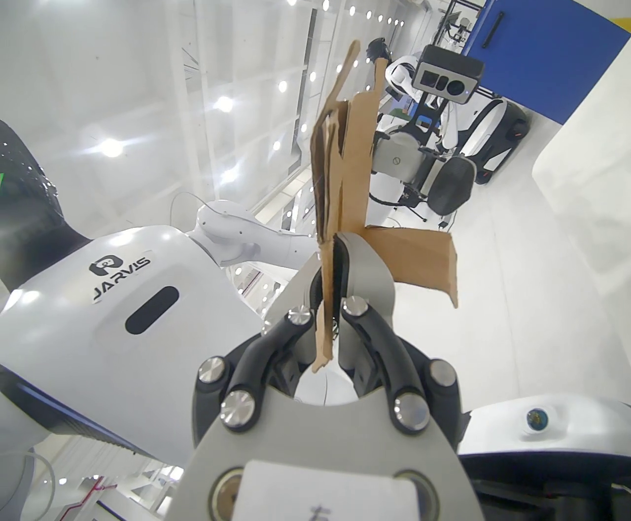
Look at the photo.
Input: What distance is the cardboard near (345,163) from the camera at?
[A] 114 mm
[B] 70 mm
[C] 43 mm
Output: A
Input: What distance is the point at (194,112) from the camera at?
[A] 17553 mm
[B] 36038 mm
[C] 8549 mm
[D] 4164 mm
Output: D
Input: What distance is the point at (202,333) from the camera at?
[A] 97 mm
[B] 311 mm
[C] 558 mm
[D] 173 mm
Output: B
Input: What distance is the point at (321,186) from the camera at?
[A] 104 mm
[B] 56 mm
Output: A
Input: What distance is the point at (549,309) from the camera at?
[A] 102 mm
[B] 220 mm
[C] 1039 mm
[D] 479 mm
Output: C
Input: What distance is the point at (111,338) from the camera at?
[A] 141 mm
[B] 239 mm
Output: B
